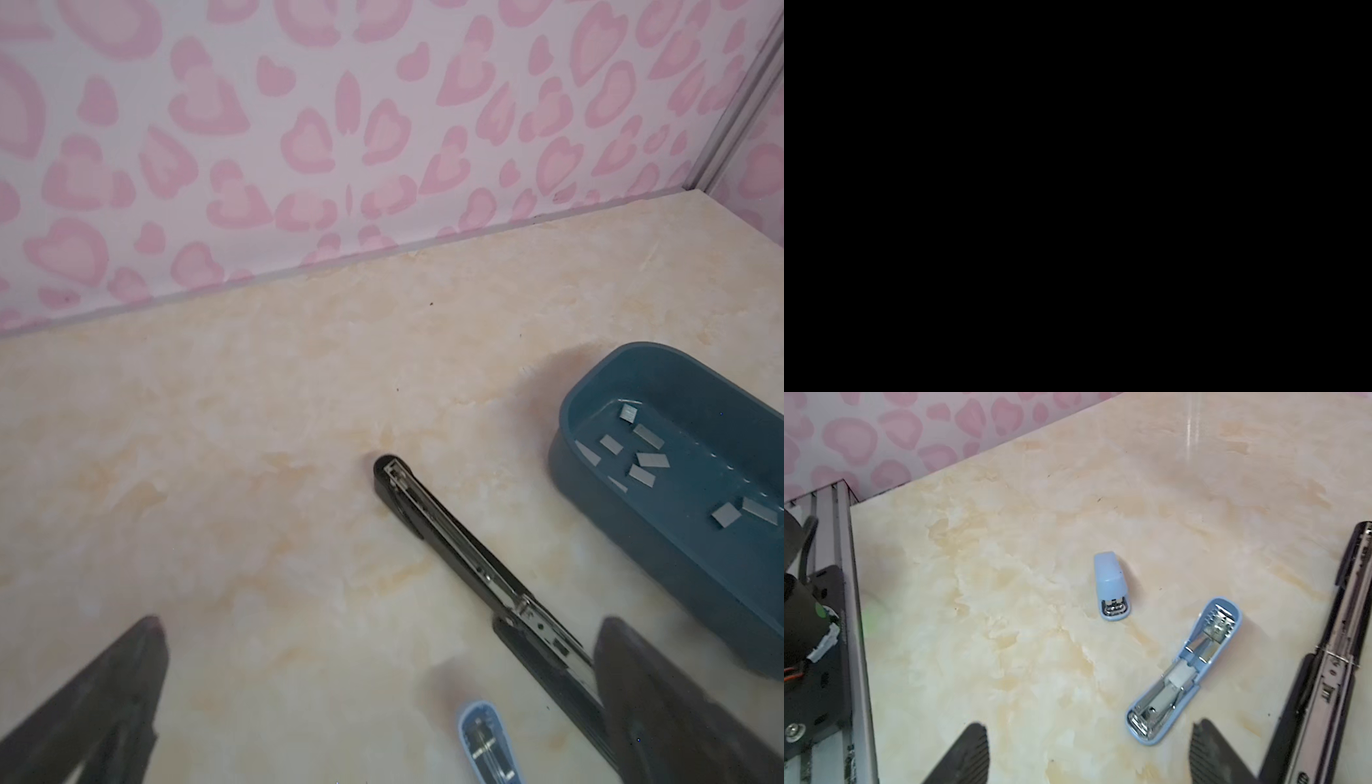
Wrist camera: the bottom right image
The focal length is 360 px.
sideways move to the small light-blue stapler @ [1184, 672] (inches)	right by 2.8
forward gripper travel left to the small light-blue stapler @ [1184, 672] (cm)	12.5
